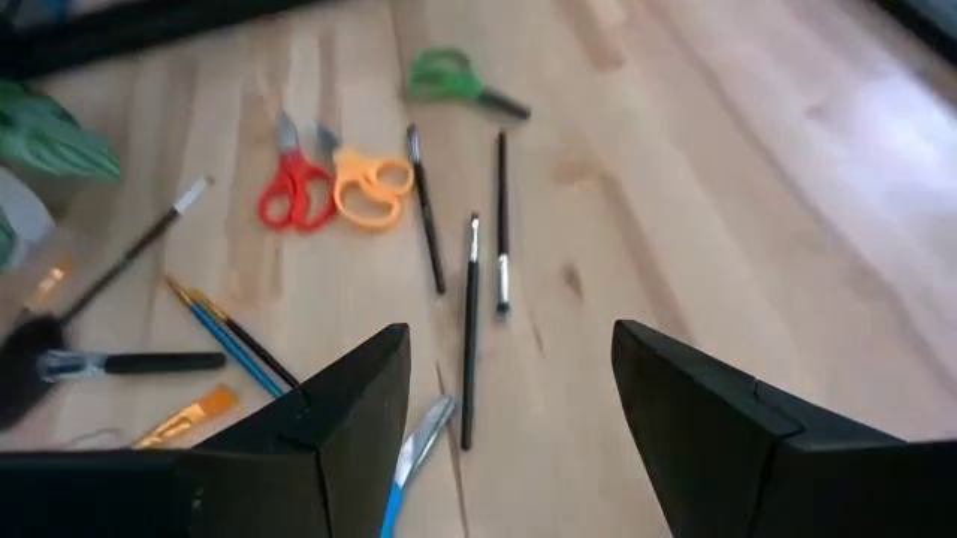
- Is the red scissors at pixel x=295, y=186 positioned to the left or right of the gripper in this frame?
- Left, as far as I can tell.
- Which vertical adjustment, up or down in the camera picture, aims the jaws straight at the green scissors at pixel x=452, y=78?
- In the picture, up.
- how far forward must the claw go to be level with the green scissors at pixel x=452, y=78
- Roughly 313 millimetres.
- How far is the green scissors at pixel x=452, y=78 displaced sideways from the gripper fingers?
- 30 millimetres left to line up with the green scissors at pixel x=452, y=78.
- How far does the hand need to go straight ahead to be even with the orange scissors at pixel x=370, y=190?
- 236 millimetres ahead.
